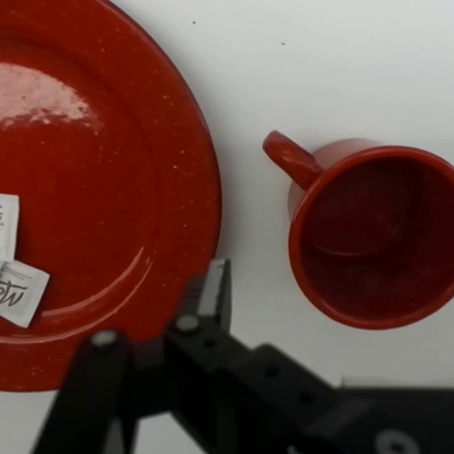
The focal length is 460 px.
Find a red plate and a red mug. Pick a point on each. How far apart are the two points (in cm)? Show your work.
Red plate: pixel (36, 89), depth ≈ 27.0 cm
Red mug: pixel (386, 231), depth ≈ 29.6 cm
Gap in the image plane ≈ 22.7 cm
Depth gap = 29.6 − 27.0 = 2.6 cm
Total distance = √(gap in the image plane² + depth gap²) = √(22.7² + 2.6²) = 22.8 cm
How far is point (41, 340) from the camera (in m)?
0.310
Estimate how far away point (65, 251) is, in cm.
30.1
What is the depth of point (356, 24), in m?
0.266
